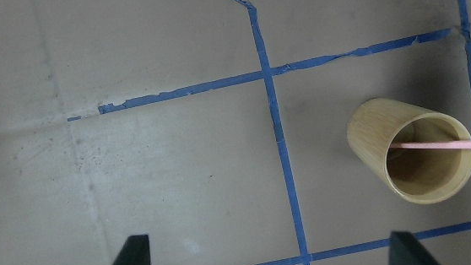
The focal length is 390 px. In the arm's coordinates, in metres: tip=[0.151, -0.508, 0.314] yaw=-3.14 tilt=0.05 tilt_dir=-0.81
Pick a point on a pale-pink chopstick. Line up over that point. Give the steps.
Pale-pink chopstick: at (464, 144)
Spot straight below the gripper: (258, 133)
Offset right in the picture ~ 0.179 m
Offset up in the picture ~ 0.007 m (as if seen from straight overhead; perspective puts the point's pixel below the landing spot)
Picture right, in the arm's axes = (cos(yaw), sin(yaw)) = (cos(-3.14), sin(-3.14)) = (-1.000, -0.002)
Picture up, in the arm's axes = (-sin(yaw), cos(yaw)) = (0.002, -1.000)
Move = offset right * picture right + offset up * picture up = 0.179 * (-1.000, -0.002) + 0.007 * (0.002, -1.000) = (-0.179, -0.007) m
New position = tip + move = (0.151, -0.508) + (-0.179, -0.007) = (-0.028, -0.515) m
Length of the move = sqrt((-0.179)**2 + (-0.007)**2) = 0.179 m
Already lined up (within 0.02 m)? 0.179 >= 0.02, so no
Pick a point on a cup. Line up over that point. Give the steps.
Cup: at (424, 176)
Spot straight below the gripper: (258, 133)
Offset right in the picture ~ 0.165 m
Offset up in the picture ~ -0.034 m
Picture right, in the arm's axes = (cos(yaw), sin(yaw)) = (cos(-3.14), sin(-3.14)) = (-1.000, -0.002)
Picture up, in the arm's axes = (-sin(yaw), cos(yaw)) = (0.002, -1.000)
Move = offset right * picture right + offset up * picture up = 0.165 * (-1.000, -0.002) + (-0.034) * (0.002, -1.000) = (-0.165, 0.034) m
New position = tip + move = (0.151, -0.508) + (-0.165, 0.034) = (-0.014, -0.474) m
Length of the move = sqrt((-0.165)**2 + 0.034**2) = 0.168 m
Already lined up (within 0.02 m)? 0.168 >= 0.02, so no
